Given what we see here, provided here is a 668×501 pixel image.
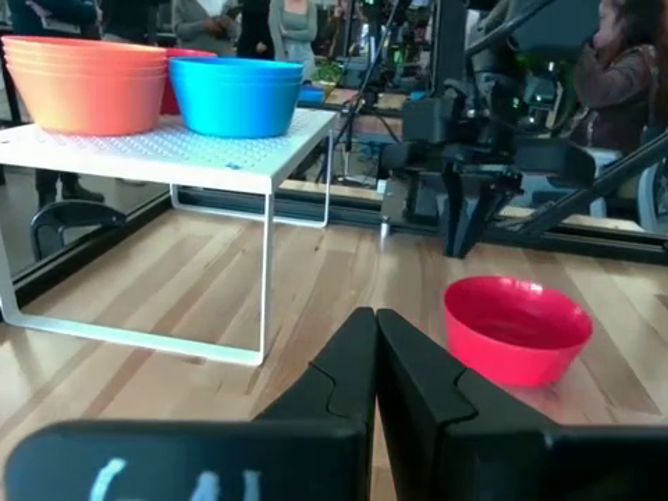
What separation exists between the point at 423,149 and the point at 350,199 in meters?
0.29

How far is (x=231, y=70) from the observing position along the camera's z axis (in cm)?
36.2

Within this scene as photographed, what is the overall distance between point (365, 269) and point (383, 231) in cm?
11.2

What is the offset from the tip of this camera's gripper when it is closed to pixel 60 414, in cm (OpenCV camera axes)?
(-19.8, 9.1, 19.7)

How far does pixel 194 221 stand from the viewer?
63.5 centimetres

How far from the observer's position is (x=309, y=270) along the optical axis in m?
0.53

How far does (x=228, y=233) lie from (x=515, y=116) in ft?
1.27

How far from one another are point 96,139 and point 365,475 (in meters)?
0.40

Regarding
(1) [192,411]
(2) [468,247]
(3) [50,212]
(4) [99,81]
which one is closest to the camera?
(1) [192,411]

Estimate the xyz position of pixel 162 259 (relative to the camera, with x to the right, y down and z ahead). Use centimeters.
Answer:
(-20.0, 1.1, 52.6)

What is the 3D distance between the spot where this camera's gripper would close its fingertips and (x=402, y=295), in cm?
38.5

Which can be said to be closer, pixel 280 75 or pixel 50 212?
pixel 280 75

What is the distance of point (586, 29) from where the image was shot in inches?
12.20

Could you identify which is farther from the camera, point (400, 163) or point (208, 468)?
point (400, 163)

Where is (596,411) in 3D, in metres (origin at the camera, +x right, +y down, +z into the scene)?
(0.203, 0.124, 0.341)

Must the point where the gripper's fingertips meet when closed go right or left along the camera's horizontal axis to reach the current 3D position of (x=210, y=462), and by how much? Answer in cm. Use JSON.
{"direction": "left", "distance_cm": 2.1}

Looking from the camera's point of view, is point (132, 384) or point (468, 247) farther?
point (468, 247)

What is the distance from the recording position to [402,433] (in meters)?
0.08

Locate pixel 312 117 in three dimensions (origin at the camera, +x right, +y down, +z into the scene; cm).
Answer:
(-2.6, -16.0, 54.5)

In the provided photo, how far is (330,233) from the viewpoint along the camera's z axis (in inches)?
24.78

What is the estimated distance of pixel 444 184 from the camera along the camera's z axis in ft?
1.30

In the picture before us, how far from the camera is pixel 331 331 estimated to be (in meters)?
0.42

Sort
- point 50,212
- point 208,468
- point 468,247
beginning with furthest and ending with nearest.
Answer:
point 50,212 > point 468,247 > point 208,468

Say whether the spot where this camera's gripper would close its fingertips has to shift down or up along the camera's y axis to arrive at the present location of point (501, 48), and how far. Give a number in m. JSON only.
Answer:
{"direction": "up", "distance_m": 0.174}

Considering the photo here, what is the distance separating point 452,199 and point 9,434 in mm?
370

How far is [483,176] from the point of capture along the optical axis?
382 millimetres

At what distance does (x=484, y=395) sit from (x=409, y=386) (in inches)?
0.52
